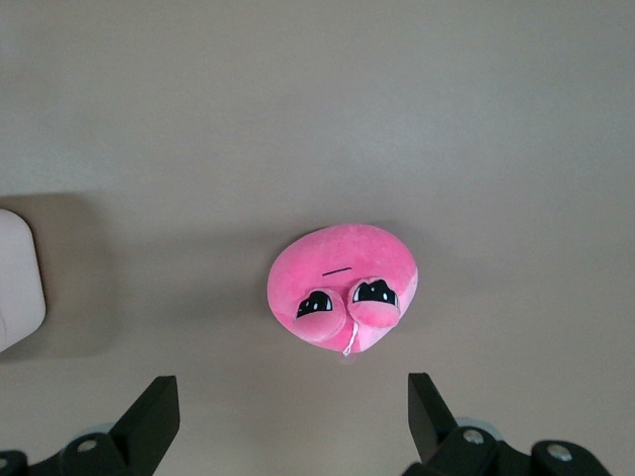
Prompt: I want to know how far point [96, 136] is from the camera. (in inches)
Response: 22.3 inches

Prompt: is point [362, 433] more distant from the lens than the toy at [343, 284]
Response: yes

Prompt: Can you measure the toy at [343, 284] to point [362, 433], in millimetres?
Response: 316 millimetres

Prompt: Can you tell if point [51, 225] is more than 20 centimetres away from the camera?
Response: yes

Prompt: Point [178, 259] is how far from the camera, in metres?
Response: 0.587 metres

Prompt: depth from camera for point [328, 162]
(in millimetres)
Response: 552 millimetres

